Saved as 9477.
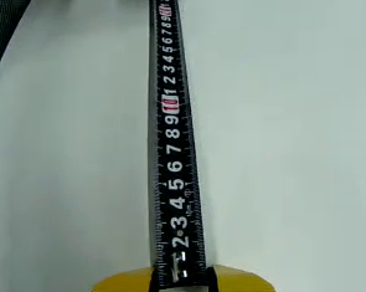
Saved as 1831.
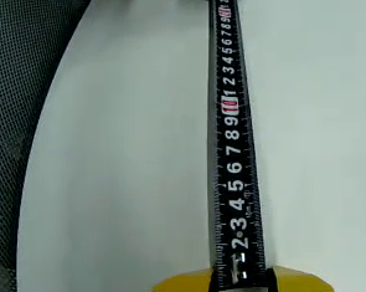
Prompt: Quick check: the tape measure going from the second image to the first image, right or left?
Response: left

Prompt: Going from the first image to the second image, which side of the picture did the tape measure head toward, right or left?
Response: right

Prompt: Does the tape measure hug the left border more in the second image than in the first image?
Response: no

